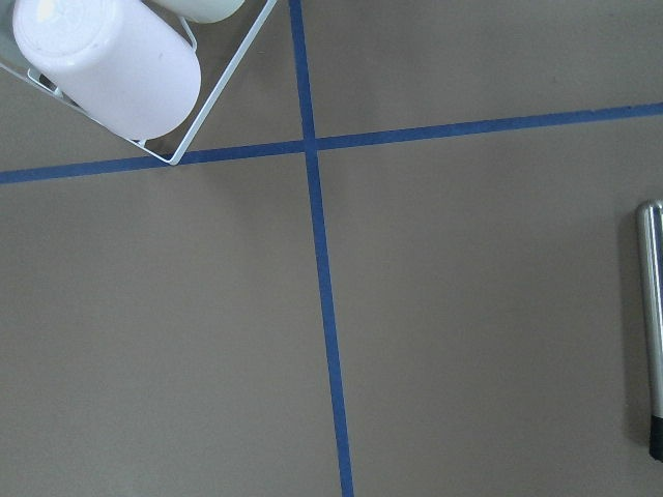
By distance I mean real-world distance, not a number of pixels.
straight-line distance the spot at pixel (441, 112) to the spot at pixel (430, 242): 10.7 centimetres
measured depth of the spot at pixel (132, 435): 39.6 centimetres
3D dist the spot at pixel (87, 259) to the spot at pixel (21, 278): 5.7 centimetres
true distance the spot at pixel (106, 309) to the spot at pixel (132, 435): 10.6 centimetres
